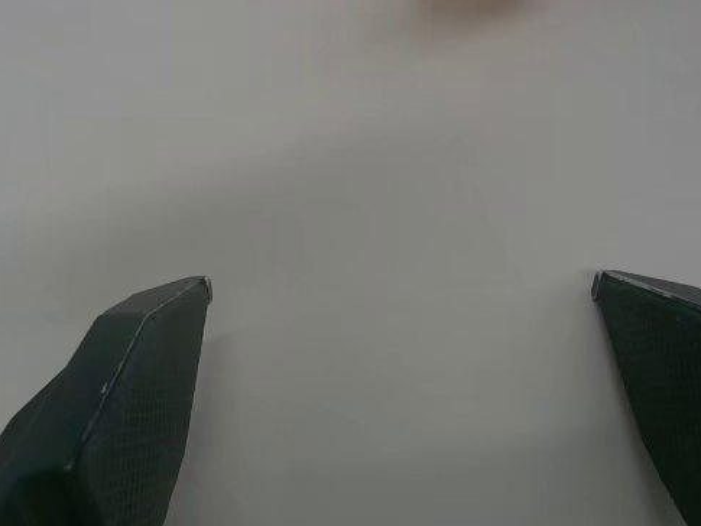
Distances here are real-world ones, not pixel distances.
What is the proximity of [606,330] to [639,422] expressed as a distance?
1.9 centimetres

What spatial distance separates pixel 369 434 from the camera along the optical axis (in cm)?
9.5

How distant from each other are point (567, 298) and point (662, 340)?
2.3 centimetres

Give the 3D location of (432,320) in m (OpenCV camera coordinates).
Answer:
(0.015, 0.010, 0.102)

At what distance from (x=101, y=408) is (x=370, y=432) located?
0.047 meters

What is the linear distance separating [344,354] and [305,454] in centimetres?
1.8

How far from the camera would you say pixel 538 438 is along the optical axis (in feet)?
0.303

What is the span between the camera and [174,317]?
0.083m

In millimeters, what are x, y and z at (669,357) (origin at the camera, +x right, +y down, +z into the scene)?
(43, 13, 78)

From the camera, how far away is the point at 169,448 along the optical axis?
0.077m

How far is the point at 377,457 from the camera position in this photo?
93 mm

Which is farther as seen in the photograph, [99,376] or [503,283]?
[503,283]

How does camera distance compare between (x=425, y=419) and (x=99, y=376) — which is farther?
(x=425, y=419)

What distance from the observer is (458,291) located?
0.342 feet

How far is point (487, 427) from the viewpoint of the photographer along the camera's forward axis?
9.4 centimetres

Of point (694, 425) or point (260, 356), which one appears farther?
point (260, 356)

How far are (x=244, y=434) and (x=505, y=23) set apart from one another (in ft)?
0.351

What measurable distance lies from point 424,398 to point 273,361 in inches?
1.07

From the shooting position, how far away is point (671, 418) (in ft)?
0.252

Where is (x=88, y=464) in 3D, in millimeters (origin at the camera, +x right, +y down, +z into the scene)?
(-26, 20, 57)

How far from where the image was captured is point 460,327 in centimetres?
10.1
